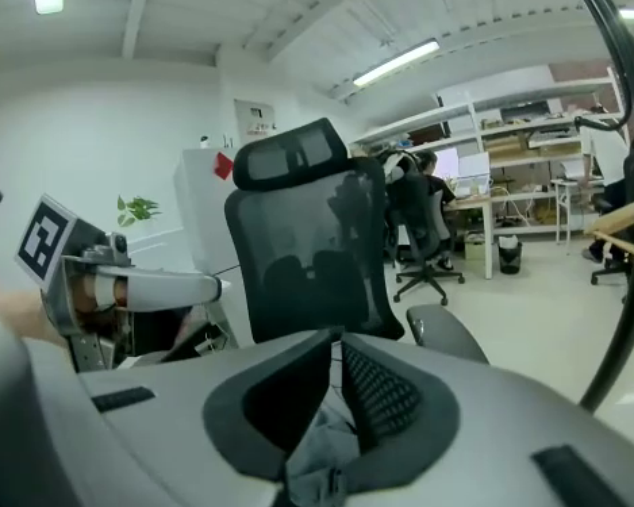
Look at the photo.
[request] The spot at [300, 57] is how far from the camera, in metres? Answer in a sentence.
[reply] Seen from the camera, the spot at [300, 57] lies at a depth of 1.895 metres.
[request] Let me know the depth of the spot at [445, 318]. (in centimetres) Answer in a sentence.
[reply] The spot at [445, 318] sits 31.3 centimetres from the camera.
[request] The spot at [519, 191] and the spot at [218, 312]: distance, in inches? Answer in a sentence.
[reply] The distance from the spot at [519, 191] to the spot at [218, 312] is 134.7 inches.
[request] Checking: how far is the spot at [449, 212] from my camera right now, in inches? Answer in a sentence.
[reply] Measured from the camera, the spot at [449, 212] is 55.8 inches away.
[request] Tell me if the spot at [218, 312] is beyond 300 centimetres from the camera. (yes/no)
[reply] No.
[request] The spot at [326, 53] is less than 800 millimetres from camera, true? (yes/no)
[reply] No.
